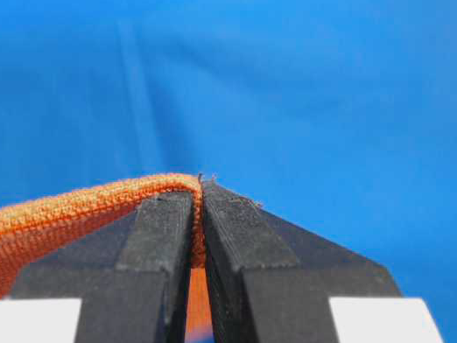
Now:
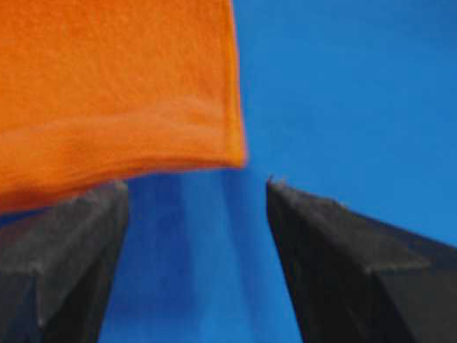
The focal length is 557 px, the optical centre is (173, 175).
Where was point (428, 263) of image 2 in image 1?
on the gripper
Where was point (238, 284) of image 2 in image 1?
out of view
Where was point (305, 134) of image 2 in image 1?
out of view
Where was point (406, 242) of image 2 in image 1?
on the gripper
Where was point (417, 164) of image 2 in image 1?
out of view
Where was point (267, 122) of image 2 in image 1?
out of view
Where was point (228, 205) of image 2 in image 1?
out of view
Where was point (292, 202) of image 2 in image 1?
on the gripper
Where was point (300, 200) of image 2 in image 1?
on the gripper
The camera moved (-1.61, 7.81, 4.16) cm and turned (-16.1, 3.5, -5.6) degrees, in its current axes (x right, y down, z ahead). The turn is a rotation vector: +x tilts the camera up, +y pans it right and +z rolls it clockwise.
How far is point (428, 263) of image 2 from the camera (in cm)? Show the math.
Match in image 1: it moves with the camera, so can't triangulate
Depth by eye ≈ 8.6 cm
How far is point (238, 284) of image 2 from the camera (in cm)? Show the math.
Match in image 1: out of view, so can't triangulate
Depth by eye ≈ 23.5 cm
